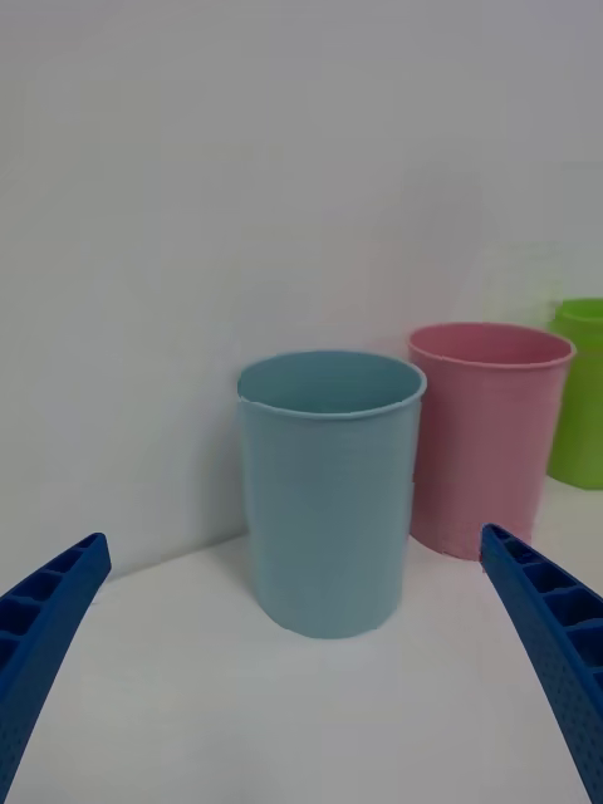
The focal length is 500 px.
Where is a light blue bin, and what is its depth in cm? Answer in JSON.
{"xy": [327, 465], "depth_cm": 36.6}
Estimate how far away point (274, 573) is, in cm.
43.7
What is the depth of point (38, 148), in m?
0.371
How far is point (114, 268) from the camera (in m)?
0.422
